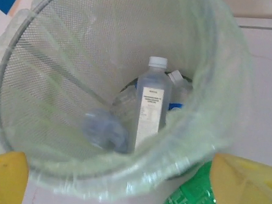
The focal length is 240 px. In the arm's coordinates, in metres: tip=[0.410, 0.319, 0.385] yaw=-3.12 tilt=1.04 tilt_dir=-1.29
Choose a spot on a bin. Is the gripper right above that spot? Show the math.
Bin: at (44, 54)
Going straight down, the gripper lands at: (206, 201)
Offset right in the image ≈ -0.179 m
Offset up in the image ≈ 0.191 m
Image right, in the arm's axes = (cos(yaw), sin(yaw)) = (cos(-3.12), sin(-3.12)) = (-1.000, -0.022)
Image up, in the arm's axes = (-sin(yaw), cos(yaw)) = (0.022, -1.000)
Move = offset right × image right + offset up × image up = -0.179 × (-1.000, -0.022) + 0.191 × (0.022, -1.000) = (0.183, -0.187) m
Goal = tip + move = (0.410, 0.319) + (0.183, -0.187) = (0.593, 0.132) m
Length of the move = √(0.183² + (-0.187)²) = 0.262 m
Lined up (within 0.02 m)? 0.262 ≥ 0.02, so no
